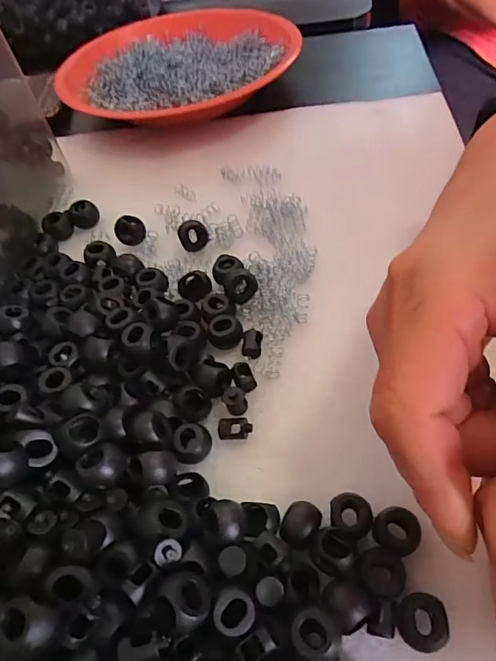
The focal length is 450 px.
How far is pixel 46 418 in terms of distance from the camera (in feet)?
0.630

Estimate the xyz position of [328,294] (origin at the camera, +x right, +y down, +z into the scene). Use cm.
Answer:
(4.4, -1.9, 24.3)

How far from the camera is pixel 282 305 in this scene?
24.1cm

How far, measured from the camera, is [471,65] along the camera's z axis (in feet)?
2.250

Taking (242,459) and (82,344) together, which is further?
(82,344)

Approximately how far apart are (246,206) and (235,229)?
23mm

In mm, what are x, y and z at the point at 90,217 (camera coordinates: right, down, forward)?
(-98, -70, 308)

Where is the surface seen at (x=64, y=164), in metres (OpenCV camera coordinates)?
(-0.126, -0.115, 0.345)

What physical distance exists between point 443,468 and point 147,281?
0.189 metres

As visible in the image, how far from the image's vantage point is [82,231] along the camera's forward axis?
308 millimetres

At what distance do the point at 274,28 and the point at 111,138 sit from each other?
0.171 metres

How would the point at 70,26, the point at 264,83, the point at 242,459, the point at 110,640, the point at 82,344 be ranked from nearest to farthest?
1. the point at 110,640
2. the point at 242,459
3. the point at 82,344
4. the point at 264,83
5. the point at 70,26

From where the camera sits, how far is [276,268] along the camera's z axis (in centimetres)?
25.7

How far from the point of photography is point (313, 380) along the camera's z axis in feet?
0.715

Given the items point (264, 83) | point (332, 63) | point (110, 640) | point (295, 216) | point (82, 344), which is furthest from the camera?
point (332, 63)

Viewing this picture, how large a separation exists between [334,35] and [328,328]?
1.132 feet

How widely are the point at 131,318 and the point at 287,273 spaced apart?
86mm

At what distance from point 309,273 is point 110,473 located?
145 mm

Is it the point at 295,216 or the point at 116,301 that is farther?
the point at 295,216

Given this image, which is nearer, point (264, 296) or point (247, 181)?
point (264, 296)

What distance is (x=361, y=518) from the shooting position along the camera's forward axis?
0.545 feet

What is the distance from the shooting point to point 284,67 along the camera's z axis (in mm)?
357

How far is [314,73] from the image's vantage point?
40.3cm
